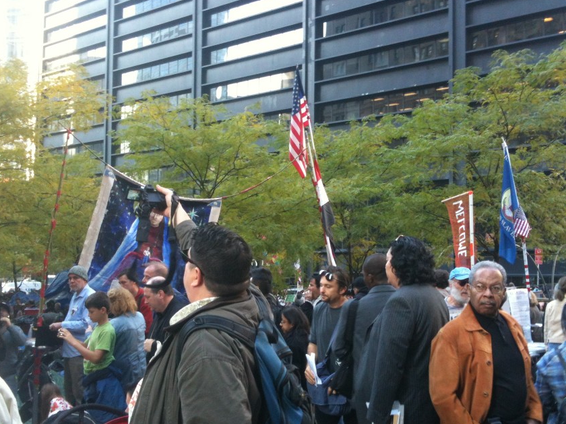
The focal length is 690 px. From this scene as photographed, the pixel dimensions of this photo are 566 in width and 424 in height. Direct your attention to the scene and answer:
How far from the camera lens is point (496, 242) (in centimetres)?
1985

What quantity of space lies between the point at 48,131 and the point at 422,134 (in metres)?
10.8

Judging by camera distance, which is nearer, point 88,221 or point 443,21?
point 88,221

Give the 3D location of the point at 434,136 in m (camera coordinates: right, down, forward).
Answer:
(4.56, -2.27, 20.86)

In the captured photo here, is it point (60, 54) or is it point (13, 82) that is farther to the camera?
point (60, 54)

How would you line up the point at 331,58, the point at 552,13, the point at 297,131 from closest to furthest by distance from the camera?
the point at 297,131 → the point at 552,13 → the point at 331,58

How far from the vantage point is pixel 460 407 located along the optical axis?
3.84m

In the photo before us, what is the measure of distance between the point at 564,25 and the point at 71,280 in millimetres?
41482

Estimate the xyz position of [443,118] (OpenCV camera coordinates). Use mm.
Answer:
(4764, -2764, 20609)

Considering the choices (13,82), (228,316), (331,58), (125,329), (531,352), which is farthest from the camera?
(331,58)

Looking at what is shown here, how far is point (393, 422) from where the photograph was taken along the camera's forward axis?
4113 millimetres

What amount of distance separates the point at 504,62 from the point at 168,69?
4572cm

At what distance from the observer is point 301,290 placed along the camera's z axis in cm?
2527

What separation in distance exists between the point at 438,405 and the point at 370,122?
145 ft

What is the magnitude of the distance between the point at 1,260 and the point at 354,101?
37252 millimetres

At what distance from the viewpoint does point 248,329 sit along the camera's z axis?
2633 mm

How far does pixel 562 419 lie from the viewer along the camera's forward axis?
4442mm

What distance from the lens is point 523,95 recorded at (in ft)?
64.5

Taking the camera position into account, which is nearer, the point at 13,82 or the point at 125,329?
the point at 125,329

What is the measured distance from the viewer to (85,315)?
8.23 m

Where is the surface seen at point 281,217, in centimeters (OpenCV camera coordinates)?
(-5, 15, 2069)

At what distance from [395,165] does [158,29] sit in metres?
46.4

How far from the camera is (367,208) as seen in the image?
2321cm
